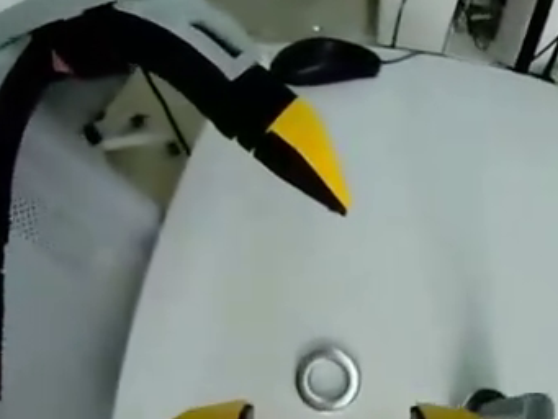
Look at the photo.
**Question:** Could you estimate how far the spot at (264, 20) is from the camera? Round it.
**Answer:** Roughly 214 cm.

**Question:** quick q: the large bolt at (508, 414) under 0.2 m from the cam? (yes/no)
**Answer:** yes

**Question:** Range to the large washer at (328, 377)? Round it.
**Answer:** Around 17 cm.

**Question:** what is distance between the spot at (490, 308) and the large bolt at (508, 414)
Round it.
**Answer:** About 9 cm, straight-line.

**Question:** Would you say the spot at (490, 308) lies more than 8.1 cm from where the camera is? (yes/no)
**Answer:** yes

